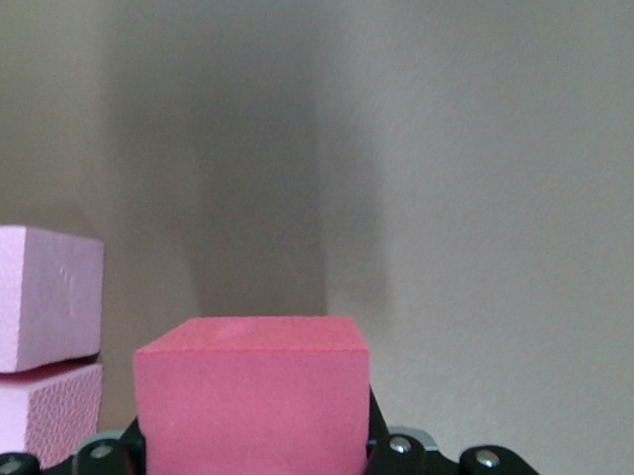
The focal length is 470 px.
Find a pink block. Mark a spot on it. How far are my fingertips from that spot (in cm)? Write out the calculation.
Where the fingertips would meet: pixel (265, 398), depth ~ 16.4 cm
Pink block: pixel (252, 404), depth ~ 11.6 cm
Forward = object depth - fingertip depth = 11.6 - 16.4 = -4.8 cm
Right of the fingertips ~ 0.0 cm
Down from the fingertips ~ -1.6 cm
Straight-line distance = sqrt(forward**2 + right**2 + down**2) = sqrt((-4.8)**2 + 0.0**2 + (-1.6)**2) = 5.1 cm
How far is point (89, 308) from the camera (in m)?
0.239
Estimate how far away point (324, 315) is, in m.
0.236
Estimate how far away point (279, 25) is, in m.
0.260
